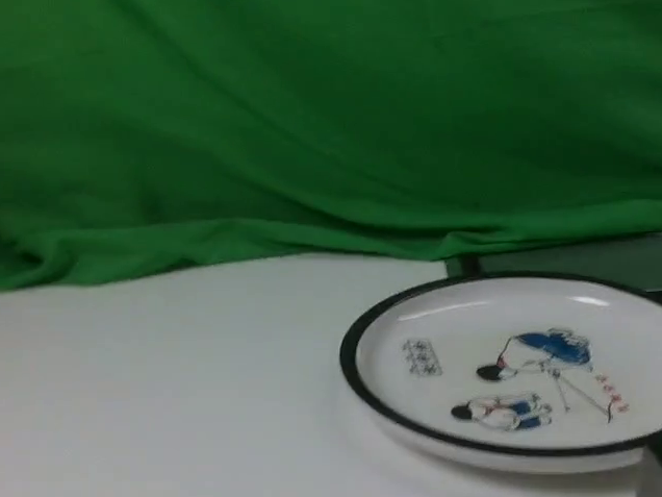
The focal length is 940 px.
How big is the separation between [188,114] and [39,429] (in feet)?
0.842

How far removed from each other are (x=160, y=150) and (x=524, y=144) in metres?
0.252

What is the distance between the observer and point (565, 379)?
47.1cm

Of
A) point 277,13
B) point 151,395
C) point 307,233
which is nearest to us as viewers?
point 151,395

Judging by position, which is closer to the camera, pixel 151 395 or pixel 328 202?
pixel 151 395

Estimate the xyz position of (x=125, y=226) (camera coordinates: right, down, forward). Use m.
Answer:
(-0.146, -0.015, 0.672)

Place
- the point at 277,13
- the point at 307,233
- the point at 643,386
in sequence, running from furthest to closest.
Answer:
the point at 307,233
the point at 277,13
the point at 643,386

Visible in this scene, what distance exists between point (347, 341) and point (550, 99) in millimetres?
250

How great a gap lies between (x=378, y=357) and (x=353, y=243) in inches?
6.80

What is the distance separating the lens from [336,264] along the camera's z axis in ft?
2.113

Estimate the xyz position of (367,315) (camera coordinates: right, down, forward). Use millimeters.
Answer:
(20, 37, 519)

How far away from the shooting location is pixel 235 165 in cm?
65.8

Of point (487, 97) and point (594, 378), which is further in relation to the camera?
point (487, 97)

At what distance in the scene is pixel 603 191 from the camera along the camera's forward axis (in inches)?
25.91

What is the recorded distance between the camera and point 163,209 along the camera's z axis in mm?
675

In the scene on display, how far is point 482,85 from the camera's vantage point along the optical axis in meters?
0.633

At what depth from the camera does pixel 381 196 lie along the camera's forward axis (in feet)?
2.171

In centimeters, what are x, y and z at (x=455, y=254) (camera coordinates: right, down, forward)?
(8.5, 0.4, 63.7)

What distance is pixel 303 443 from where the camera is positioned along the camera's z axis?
447mm

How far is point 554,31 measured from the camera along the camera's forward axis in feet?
2.037

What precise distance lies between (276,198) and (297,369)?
184 millimetres

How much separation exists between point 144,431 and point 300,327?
12.6cm

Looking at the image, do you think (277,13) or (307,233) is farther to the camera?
(307,233)
